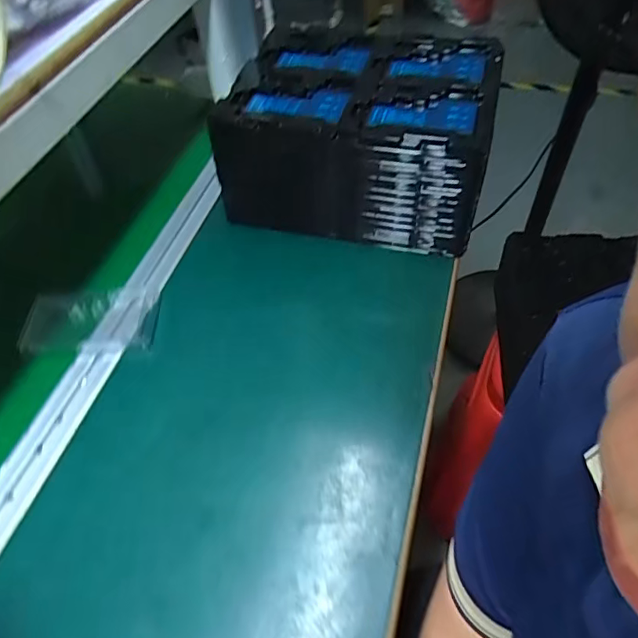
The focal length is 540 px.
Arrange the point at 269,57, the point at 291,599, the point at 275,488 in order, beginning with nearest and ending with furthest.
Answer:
the point at 291,599, the point at 275,488, the point at 269,57

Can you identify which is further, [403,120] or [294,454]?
[403,120]

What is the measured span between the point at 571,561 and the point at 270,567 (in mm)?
219

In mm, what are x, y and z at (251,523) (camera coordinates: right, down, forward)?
(-52, 158, 412)

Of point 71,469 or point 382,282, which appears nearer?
point 71,469

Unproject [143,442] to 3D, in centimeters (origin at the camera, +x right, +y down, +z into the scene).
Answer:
(-14.8, 10.4, 45.2)

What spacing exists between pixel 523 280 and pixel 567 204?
124.1 centimetres

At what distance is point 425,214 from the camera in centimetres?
54.9

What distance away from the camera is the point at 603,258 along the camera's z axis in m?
0.722

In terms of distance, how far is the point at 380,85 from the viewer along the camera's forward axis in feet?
1.772

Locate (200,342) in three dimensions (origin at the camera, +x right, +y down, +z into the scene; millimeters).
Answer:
(-116, 23, 524)

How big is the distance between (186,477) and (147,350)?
0.138 metres

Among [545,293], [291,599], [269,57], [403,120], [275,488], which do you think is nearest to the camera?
[291,599]

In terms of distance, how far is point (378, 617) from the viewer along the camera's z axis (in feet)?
1.197

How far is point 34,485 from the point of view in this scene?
0.451 metres

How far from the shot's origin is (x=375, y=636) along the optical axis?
14.12 inches

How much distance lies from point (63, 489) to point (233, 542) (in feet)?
0.479

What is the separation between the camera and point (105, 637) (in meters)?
0.361

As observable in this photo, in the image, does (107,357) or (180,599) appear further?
(107,357)

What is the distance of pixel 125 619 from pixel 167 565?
4.2cm

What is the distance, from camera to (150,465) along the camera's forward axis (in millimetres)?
439

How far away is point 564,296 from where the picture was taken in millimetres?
709

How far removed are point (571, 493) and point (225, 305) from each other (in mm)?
385
